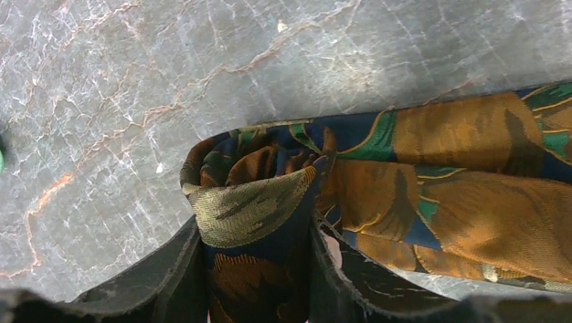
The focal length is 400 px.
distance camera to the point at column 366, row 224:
16.2 cm
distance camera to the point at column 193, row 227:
11.8 cm
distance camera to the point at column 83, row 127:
23.5 cm
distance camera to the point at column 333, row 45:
16.0 cm
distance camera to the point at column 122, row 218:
24.5 cm
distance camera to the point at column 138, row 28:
19.7 cm
